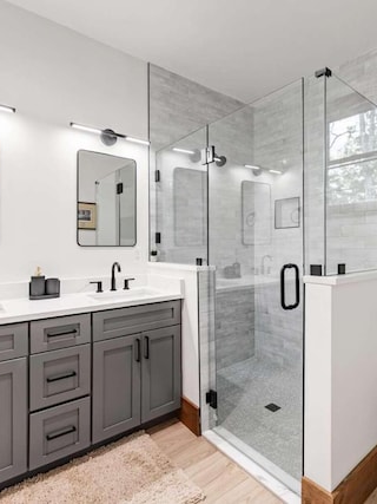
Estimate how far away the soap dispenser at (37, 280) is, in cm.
213.7
